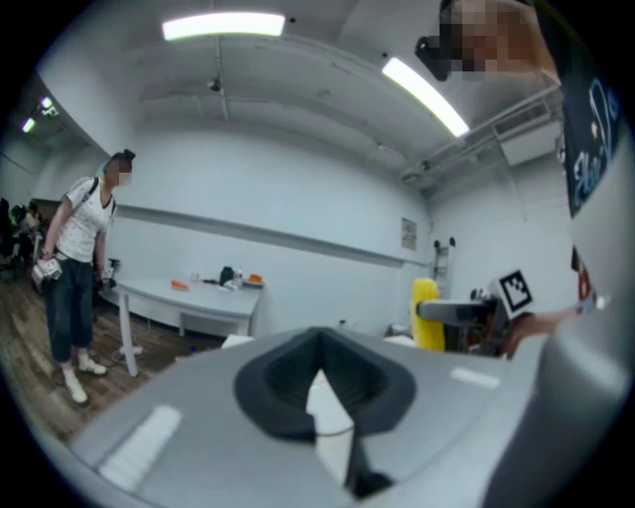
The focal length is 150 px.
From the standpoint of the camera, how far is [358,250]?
86.06 inches

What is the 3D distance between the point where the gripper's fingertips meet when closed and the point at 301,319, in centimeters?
193.7

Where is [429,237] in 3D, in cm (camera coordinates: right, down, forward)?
(226.0, -33.4, 265.7)

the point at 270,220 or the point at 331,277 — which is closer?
the point at 270,220

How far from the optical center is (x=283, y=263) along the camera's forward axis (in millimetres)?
1841

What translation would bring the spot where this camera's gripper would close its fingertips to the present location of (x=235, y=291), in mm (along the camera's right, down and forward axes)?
(-807, 307, 1200)

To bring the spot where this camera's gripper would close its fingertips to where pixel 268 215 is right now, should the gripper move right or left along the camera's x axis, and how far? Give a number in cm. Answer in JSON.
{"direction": "left", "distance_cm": 61.1}

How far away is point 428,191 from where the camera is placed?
265.7cm

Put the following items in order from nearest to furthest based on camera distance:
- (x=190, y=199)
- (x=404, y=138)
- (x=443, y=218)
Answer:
(x=190, y=199) → (x=404, y=138) → (x=443, y=218)

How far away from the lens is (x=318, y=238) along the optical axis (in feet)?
6.21

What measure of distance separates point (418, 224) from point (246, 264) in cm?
300.6

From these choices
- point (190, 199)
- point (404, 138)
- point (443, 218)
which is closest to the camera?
point (190, 199)

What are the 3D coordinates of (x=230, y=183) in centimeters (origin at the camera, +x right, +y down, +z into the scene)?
(-107.9, -87.0, 158.1)

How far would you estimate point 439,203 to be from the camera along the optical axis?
8.174 ft

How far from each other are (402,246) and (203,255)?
293.1cm

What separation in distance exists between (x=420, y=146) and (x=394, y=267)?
6.919 feet

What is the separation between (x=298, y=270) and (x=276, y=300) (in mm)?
464

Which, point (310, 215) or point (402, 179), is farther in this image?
point (402, 179)

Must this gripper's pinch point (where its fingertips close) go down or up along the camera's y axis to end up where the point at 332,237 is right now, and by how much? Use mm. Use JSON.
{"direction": "up", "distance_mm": 268}

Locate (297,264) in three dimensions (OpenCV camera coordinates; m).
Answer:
(-0.276, 0.135, 1.892)

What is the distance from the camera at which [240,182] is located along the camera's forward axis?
1620 millimetres

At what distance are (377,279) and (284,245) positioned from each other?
1.52 m

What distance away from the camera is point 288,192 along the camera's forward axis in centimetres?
180.2

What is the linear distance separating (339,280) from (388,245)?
3.219 feet

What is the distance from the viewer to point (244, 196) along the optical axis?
1630mm

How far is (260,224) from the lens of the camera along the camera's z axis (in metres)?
1.67

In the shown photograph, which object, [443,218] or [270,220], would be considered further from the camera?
[443,218]
